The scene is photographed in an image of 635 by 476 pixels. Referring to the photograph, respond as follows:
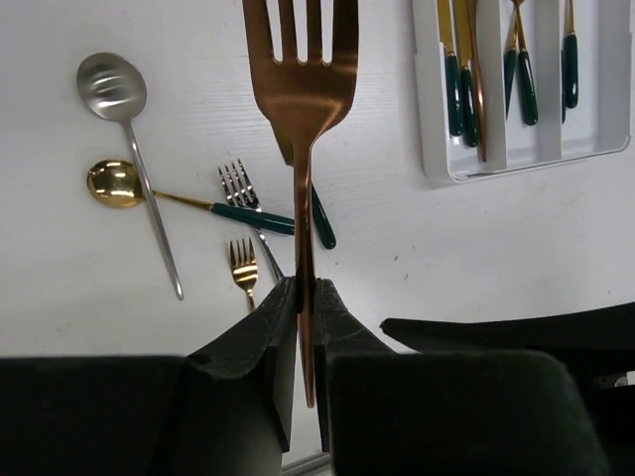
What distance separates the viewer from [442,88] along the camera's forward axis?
0.371m

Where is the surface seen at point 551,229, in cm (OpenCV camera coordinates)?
(30.0, -1.8, 50.1)

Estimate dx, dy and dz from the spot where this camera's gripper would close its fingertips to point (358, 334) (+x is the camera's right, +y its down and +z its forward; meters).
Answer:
(0.015, 0.005, -0.061)

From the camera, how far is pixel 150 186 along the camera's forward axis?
33.5 cm

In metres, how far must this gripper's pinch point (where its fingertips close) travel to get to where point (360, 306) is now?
0.285

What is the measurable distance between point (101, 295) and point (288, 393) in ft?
0.977

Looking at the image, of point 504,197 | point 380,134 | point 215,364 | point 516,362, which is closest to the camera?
point 516,362

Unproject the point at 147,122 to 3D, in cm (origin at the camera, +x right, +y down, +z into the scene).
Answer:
(-14.7, -10.3, 32.7)

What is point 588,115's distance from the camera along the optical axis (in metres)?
0.485

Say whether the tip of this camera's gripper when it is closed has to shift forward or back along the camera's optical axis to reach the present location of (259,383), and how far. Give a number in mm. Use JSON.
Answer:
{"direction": "back", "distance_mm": 91}

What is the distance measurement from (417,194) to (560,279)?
0.849ft

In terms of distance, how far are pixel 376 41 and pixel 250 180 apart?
0.615ft

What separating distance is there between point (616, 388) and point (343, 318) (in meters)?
0.131

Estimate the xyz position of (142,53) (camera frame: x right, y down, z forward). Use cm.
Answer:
(-14.7, -15.8, 31.8)

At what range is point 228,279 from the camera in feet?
1.220

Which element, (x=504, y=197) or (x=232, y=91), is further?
(x=504, y=197)

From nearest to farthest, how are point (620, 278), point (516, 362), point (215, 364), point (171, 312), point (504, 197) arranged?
point (516, 362) → point (215, 364) → point (171, 312) → point (504, 197) → point (620, 278)

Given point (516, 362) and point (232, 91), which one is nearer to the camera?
point (516, 362)

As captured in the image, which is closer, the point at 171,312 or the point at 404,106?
the point at 171,312

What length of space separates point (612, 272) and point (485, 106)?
0.335m

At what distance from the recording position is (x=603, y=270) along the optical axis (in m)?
0.547

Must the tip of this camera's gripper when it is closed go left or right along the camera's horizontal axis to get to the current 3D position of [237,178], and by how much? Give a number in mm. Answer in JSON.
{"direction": "left", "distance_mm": 71}

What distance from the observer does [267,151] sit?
14.36 inches

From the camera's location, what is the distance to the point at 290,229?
0.370m

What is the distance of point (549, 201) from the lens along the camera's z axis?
0.492 m

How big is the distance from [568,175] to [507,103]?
14.6cm

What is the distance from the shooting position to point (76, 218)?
1.055ft
